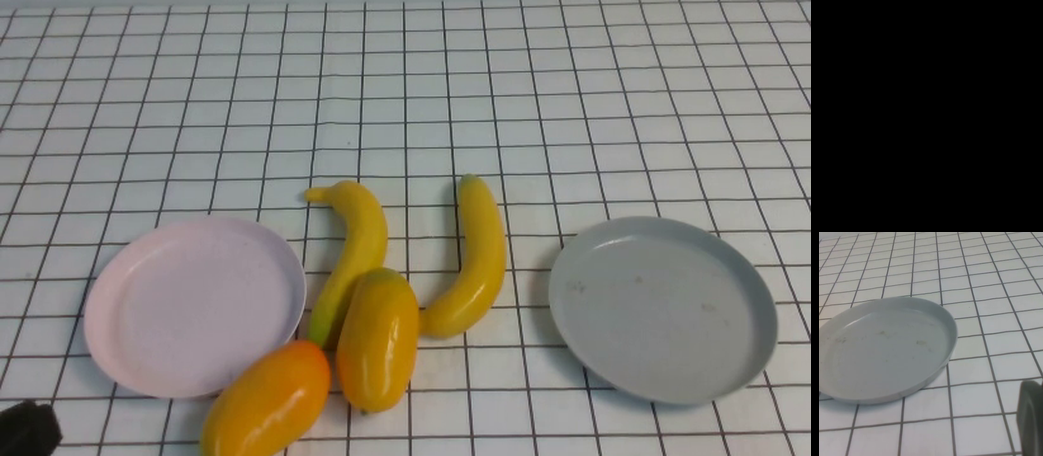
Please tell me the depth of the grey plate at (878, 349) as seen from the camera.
36.3cm
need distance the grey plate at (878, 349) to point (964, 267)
23.0cm
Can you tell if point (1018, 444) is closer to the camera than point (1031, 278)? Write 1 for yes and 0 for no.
1
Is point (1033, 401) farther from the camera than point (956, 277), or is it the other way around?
point (956, 277)
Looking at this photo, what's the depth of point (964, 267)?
49.7cm
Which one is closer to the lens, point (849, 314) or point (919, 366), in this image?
point (919, 366)
